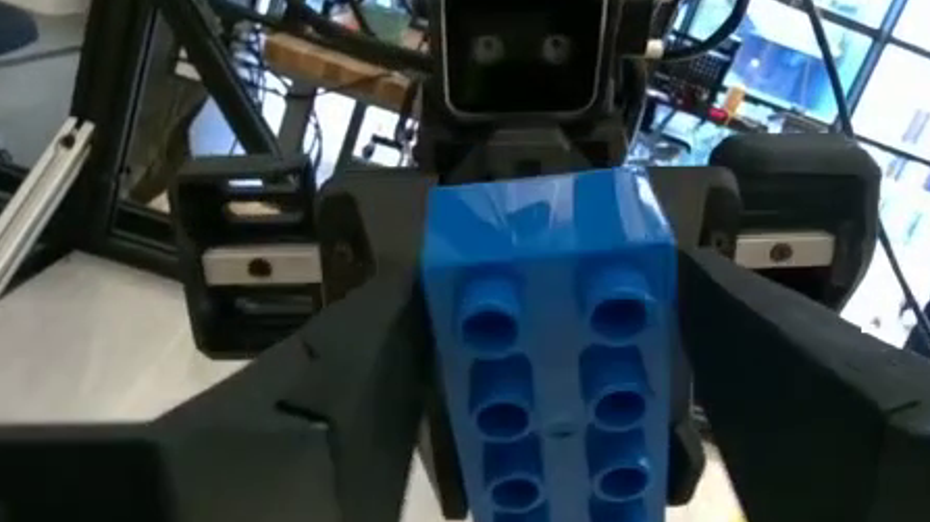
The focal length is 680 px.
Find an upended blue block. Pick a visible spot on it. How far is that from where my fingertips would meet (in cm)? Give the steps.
Where the fingertips would meet: pixel (573, 283), depth: about 10.9 cm
Upended blue block: pixel (550, 275), depth: about 9.1 cm
Forward = object depth - fingertip depth = 9.1 - 10.9 = -1.8 cm
Right of the fingertips: about -0.5 cm
Down from the fingertips: about -0.4 cm
Distance = sqrt(forward^2 + right^2 + down^2) = sqrt((-1.8)^2 + (-0.5)^2 + (-0.4)^2) = 1.9 cm
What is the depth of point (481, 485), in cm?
10.3
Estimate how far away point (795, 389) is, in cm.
7.3
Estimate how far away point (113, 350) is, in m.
0.43
